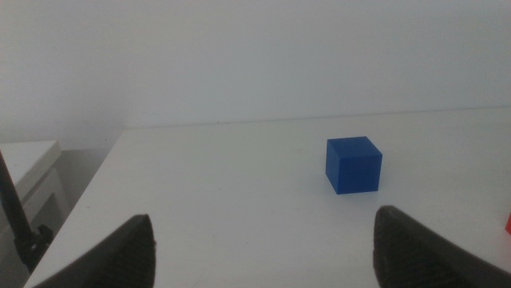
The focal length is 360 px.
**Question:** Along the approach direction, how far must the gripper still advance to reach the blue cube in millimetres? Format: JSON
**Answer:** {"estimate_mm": 288}

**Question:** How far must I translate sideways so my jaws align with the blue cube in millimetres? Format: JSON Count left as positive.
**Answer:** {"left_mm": -111}

